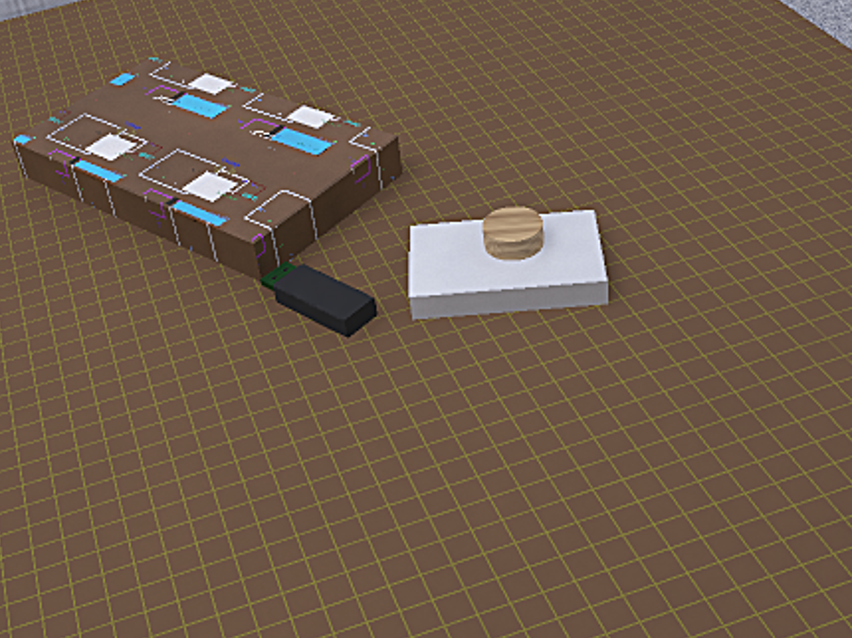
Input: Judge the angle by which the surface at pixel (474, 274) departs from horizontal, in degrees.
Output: 0°
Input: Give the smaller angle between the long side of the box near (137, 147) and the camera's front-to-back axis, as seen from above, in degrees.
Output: 47°
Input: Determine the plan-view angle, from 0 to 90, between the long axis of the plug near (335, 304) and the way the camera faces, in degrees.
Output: 45°
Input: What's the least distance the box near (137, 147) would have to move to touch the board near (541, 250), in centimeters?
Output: 4 centimeters
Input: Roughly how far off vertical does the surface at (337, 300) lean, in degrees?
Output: 90°
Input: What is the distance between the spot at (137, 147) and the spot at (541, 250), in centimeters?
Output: 19 centimeters
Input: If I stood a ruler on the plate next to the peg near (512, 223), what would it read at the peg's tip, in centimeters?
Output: 1 centimeter
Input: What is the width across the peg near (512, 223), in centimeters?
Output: 2 centimeters
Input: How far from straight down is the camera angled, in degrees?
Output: 51°
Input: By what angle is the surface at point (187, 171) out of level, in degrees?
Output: 0°
